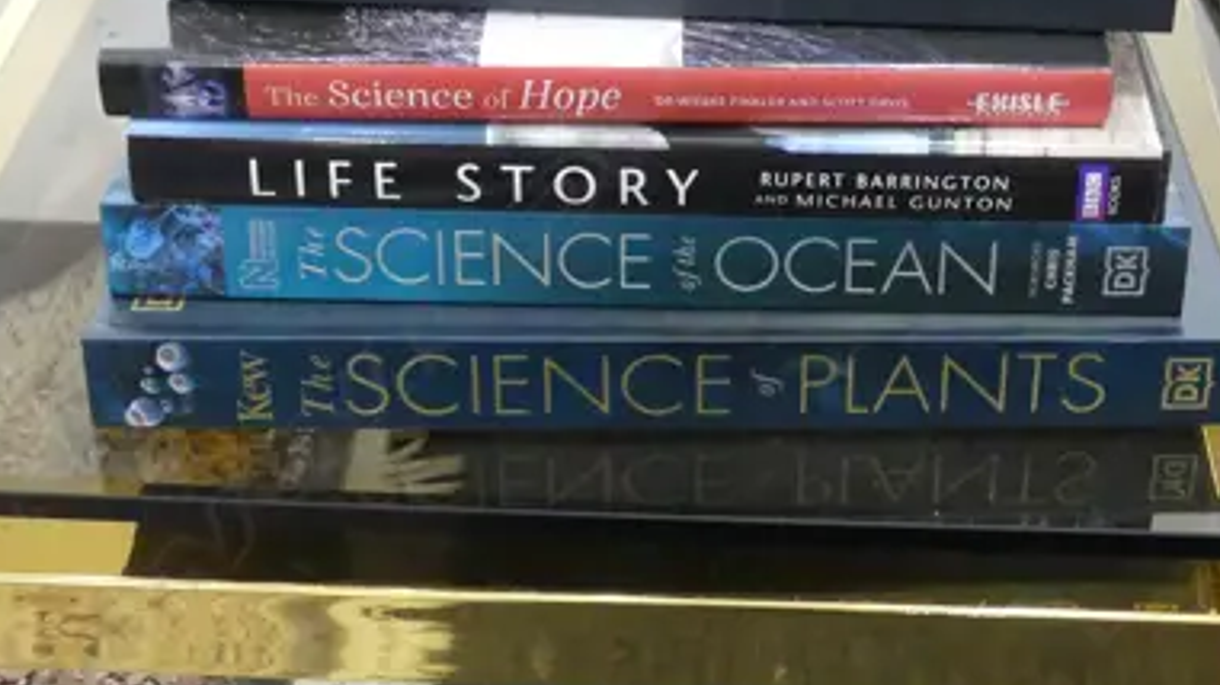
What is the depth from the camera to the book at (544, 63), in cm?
76.6
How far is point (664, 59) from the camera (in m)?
0.757
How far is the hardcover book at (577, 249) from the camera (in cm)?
78.6
